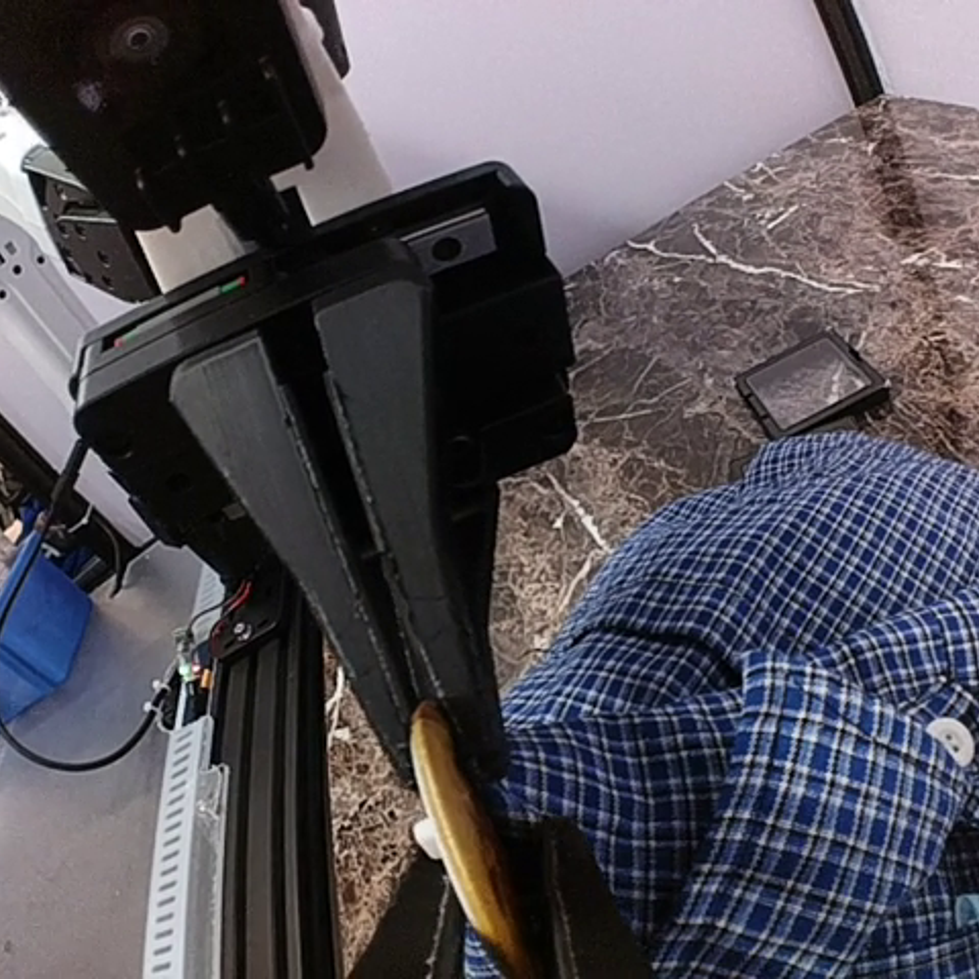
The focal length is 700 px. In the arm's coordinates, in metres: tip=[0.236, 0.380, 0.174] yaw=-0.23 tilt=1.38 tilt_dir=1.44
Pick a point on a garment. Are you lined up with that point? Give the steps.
Garment: at (851, 596)
Spot straight below the gripper: (506, 845)
Offset right in the picture ≈ 0.070 m
Offset up in the picture ≈ 0.085 m
Picture right, in the arm's axes = (cos(yaw), sin(yaw)) = (cos(-0.23), sin(-0.23)) = (0.974, -0.228)
Picture up, in the arm's axes = (-sin(yaw), cos(yaw)) = (0.228, 0.974)
Move = offset right × picture right + offset up × picture up = 0.070 × (0.974, -0.228) + 0.085 × (0.228, 0.974) = (0.088, 0.067) m
Target = tip + move = (0.236, 0.380) + (0.088, 0.067) = (0.324, 0.447) m
Length of the move = √(0.088² + 0.067²) = 0.111 m
Lined up (within 0.02 m)? 0.111 ≥ 0.02, so no
